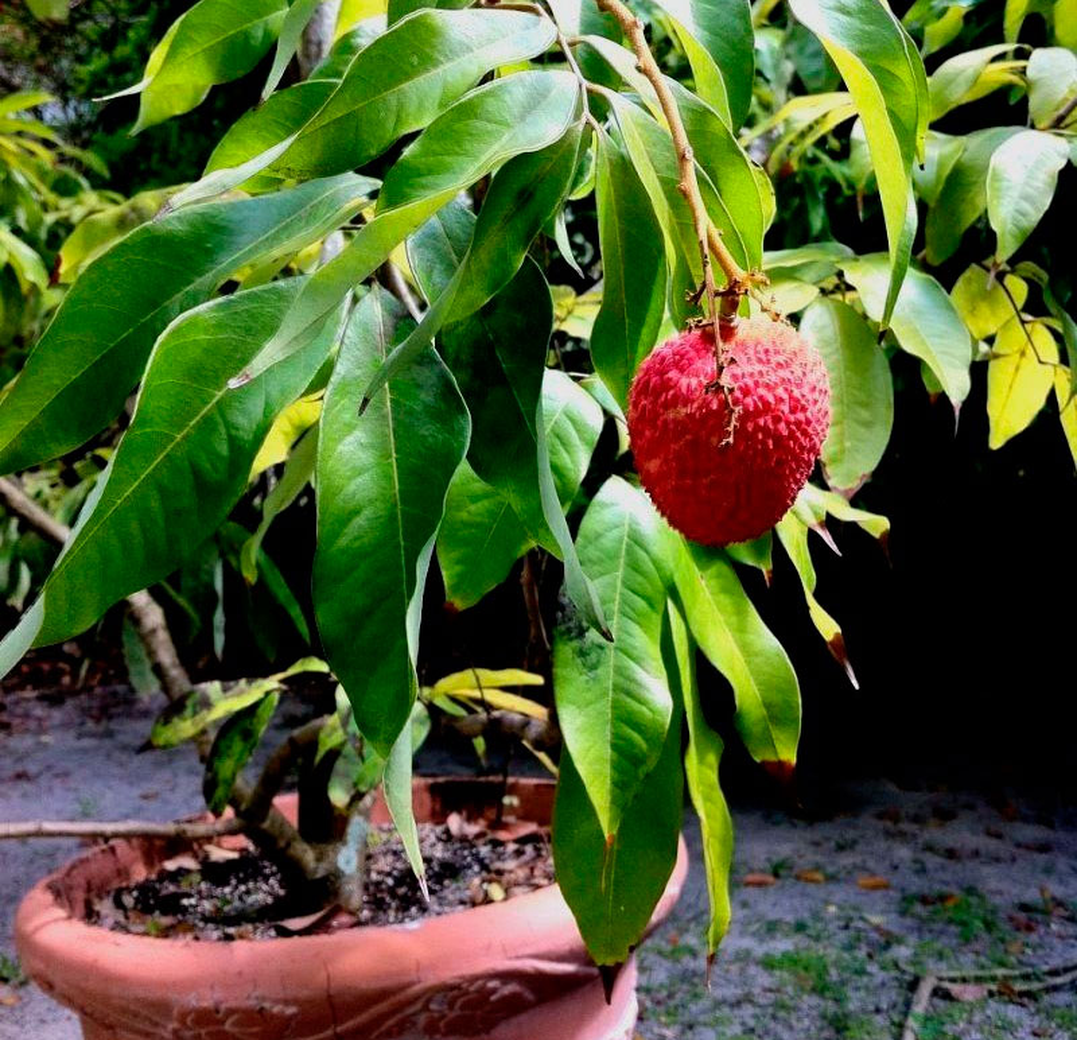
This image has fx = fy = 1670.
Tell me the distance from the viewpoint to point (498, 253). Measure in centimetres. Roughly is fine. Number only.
24
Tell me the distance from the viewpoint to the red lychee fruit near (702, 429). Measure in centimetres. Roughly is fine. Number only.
26
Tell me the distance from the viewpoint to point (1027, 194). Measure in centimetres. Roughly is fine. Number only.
37
